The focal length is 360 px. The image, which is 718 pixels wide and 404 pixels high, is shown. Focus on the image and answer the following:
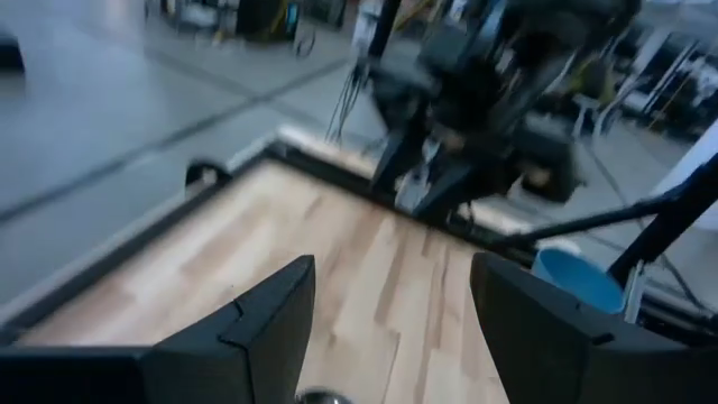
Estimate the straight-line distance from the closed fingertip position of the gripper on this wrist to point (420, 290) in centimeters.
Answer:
49.1

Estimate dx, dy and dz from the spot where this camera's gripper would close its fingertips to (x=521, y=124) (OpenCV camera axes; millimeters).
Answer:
(102, -77, 146)

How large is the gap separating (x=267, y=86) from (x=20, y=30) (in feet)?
6.60

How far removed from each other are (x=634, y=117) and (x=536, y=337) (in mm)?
5621

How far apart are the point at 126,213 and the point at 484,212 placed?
5.528ft

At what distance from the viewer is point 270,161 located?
0.76 m

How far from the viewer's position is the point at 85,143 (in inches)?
82.23

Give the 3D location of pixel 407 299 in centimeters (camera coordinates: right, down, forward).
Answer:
(7.0, 14.3, 55.6)

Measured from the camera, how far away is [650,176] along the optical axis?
408.1 cm

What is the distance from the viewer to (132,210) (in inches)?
69.64

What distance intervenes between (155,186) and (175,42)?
2.70m

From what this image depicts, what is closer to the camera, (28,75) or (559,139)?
(559,139)

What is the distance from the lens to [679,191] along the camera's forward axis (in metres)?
0.58

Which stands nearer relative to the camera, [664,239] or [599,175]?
[664,239]

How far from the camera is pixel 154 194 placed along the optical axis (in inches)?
74.91

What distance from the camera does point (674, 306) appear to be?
713 millimetres

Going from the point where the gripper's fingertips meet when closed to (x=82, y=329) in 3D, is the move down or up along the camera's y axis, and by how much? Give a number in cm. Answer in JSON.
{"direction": "down", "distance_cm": 11.2}

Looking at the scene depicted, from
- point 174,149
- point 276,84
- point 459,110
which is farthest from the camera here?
point 276,84

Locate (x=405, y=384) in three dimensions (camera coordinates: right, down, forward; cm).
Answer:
(5.3, 21.6, 43.9)

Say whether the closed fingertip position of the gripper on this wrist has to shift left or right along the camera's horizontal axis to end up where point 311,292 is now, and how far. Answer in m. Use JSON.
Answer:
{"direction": "left", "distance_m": 0.024}

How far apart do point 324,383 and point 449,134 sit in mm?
306

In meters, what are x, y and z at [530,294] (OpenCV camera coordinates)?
(0.036, 0.019, 0.077)

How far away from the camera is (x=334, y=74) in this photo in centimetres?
456.9

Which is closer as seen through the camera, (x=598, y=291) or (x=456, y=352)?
(x=456, y=352)

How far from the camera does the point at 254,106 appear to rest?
315.8 centimetres

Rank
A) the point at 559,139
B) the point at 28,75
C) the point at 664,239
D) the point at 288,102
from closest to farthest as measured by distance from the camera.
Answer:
the point at 559,139, the point at 664,239, the point at 28,75, the point at 288,102

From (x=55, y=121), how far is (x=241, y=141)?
3.551ft
